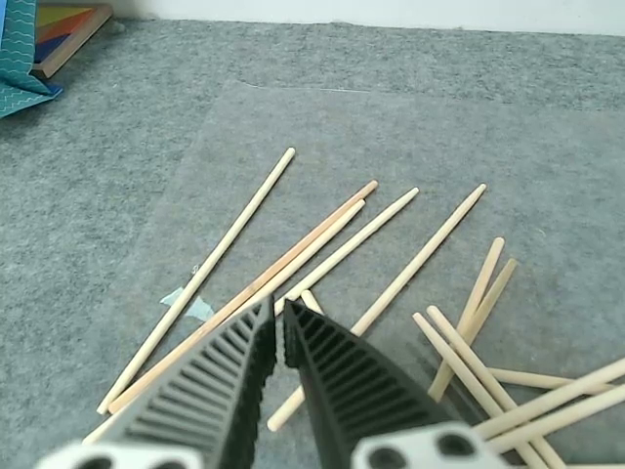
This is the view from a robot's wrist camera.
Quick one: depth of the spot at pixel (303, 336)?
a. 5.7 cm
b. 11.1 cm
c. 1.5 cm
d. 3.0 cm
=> b
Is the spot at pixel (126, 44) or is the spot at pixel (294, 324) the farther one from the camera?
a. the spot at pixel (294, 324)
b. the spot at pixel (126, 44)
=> b
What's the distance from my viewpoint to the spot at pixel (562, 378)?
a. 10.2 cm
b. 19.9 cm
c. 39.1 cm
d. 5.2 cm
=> b
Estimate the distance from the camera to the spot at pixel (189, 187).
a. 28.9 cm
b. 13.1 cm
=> a
